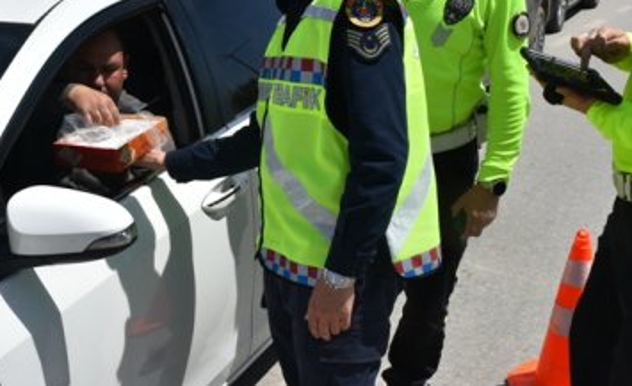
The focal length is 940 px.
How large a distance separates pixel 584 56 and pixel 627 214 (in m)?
0.43

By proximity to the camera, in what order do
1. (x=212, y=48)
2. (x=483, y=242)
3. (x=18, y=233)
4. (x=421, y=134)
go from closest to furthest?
(x=18, y=233)
(x=421, y=134)
(x=212, y=48)
(x=483, y=242)

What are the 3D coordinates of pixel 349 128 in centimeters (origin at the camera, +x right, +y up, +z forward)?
(7, 14, 200)

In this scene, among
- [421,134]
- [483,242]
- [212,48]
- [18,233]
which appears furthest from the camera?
[483,242]

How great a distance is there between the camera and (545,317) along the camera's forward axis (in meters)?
4.27

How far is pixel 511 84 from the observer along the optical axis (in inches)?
113

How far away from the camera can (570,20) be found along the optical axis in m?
12.1

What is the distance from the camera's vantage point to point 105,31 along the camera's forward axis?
2545 millimetres

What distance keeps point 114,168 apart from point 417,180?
755 mm

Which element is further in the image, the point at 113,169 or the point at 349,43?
the point at 113,169

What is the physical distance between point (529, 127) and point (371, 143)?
592cm

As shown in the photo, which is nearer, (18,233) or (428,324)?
(18,233)

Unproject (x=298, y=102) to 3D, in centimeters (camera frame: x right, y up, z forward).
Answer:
(-4, 20, 206)

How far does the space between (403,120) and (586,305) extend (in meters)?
1.19

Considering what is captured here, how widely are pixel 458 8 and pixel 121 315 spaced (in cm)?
136

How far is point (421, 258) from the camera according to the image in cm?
222

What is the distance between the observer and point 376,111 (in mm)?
1963

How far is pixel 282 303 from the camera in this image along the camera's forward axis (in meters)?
2.31

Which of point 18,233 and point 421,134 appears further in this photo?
point 421,134

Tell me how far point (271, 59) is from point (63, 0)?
23.9 inches

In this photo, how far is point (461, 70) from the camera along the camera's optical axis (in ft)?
9.54

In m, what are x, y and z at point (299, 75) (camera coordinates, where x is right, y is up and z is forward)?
(-0.04, 0.25, 2.05)

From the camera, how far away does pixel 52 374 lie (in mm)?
1989
